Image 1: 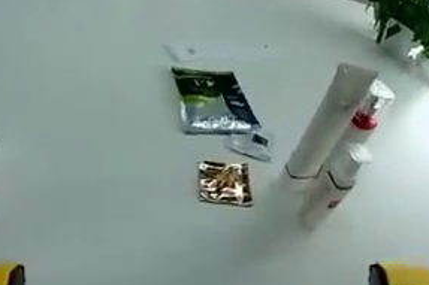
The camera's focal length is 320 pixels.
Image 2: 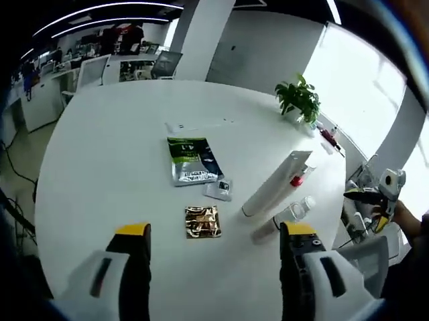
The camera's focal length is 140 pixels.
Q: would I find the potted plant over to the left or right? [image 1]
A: Right.
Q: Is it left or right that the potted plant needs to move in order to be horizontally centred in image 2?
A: Left.
